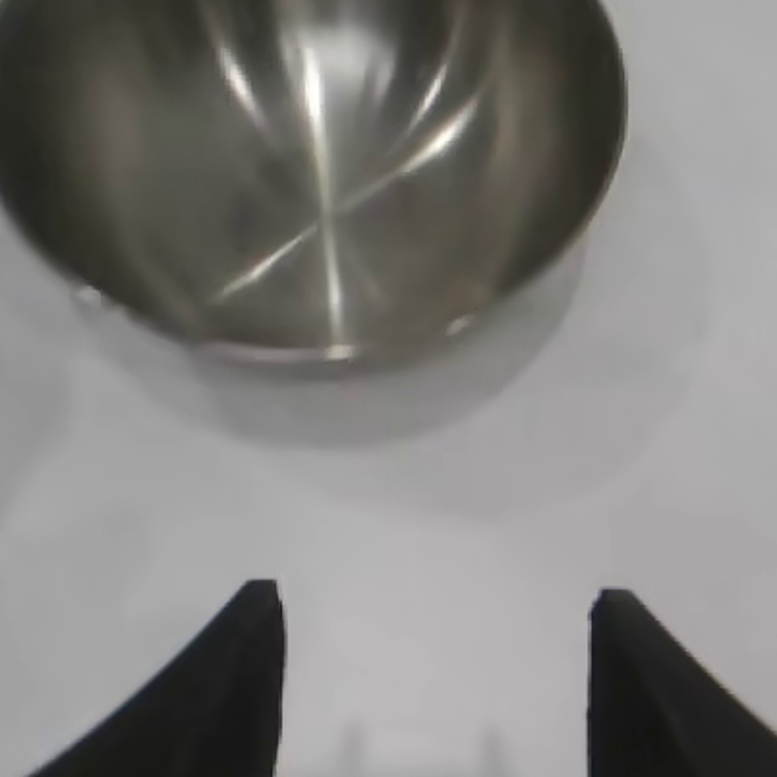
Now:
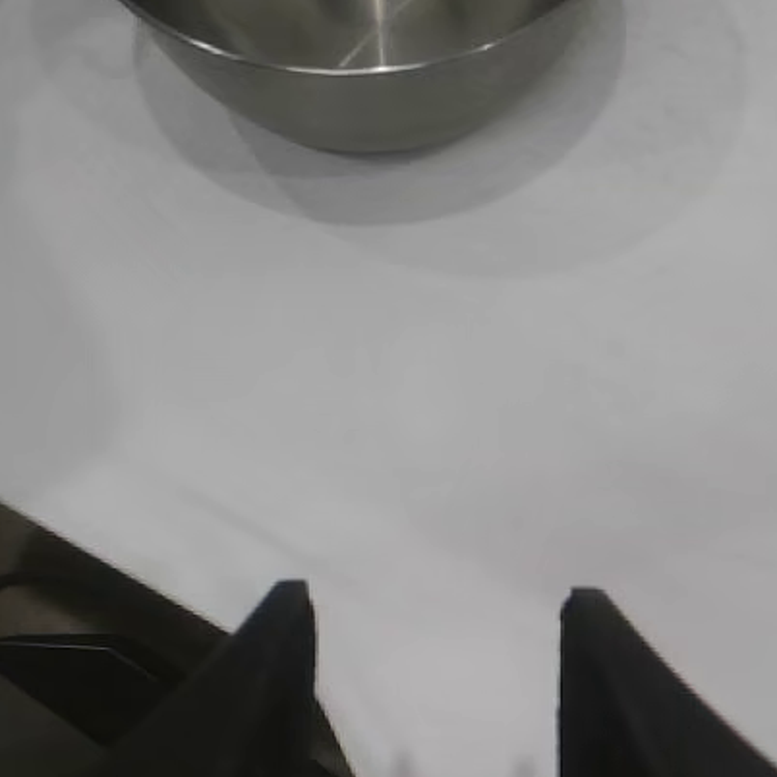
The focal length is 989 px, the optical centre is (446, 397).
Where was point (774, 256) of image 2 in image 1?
[738, 449]
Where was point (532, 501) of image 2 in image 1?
[490, 729]
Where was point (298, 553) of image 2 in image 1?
out of view
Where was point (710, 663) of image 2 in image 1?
out of view
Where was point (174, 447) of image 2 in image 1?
[125, 672]
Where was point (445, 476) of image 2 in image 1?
[401, 701]
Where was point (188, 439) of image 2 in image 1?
[139, 663]
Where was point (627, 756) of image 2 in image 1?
on the gripper
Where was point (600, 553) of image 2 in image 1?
out of view
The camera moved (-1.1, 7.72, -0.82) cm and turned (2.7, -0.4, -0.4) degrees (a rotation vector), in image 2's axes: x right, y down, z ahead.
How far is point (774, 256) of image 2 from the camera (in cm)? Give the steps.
In image 1: (738, 449)
Lens distortion: small
Without the rotation = (738, 449) rotated by (-2.7, 0.4, 0.4) degrees = (746, 498)
Shift in y = 498 - 256 = 242 px
Pixels from centre = 498 - 397 = 101 px
Depth = (focal length * move down - pixels from centre * move ahead) / shift = (989 * 7.72 - 101 * (-0.82)) / 242 = (7635.08 - (-82.82)) / 242 = 7717.9 / 242 = 31.9 cm
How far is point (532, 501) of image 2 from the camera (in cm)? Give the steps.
In image 1: (490, 729)
Lens distortion: small
Without the rotation = (490, 729) rotated by (-2.7, 0.4, 0.4) degrees = (495, 782)
Shift in y = 782 - 501 = 281 px
Pixels from centre = 782 - 397 = 385 px
Depth = (focal length * move down - pixels from centre * move ahead) / shift = (989 * 7.72 - 385 * (-0.82)) / 281 = (7635.08 - (-315.7)) / 281 = 7950.78 / 281 = 28.3 cm
